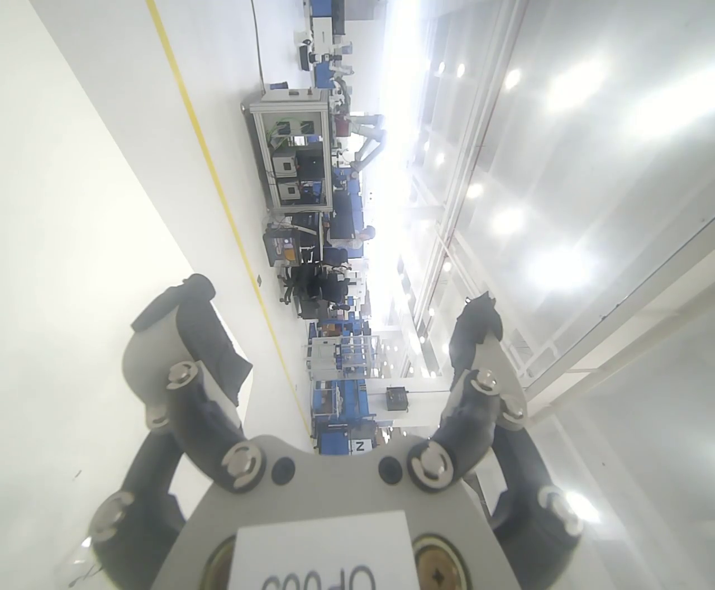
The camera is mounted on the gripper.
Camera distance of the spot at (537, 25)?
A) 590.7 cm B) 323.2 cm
B

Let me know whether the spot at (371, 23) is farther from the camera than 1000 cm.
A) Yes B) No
B

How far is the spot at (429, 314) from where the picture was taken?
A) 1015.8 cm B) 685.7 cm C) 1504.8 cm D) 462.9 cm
B

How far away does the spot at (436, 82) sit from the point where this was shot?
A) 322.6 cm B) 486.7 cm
B

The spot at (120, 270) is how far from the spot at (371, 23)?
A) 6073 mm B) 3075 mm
A

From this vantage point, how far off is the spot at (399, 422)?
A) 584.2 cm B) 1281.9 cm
A

